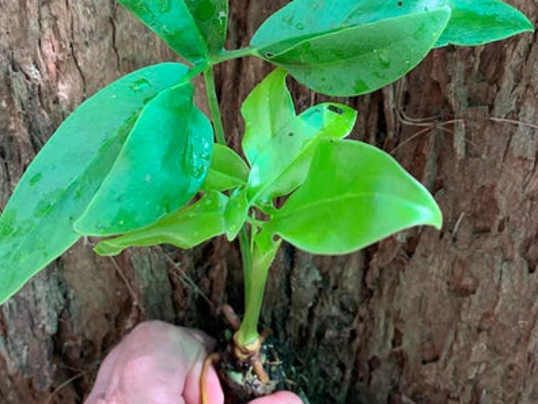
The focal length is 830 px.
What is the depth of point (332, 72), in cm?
28.1
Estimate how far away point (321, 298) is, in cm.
39.9
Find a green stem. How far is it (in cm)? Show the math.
Pixel: (253, 286)
Opposite edges: (249, 227), (249, 346)
Span in the image = 346 − 227 = 119 px
True span ≈ 4.6 cm
Depth = focal length × true span / span in the image = 830 × 4.6 / 119 = 32.1 cm
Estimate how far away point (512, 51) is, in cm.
33.7
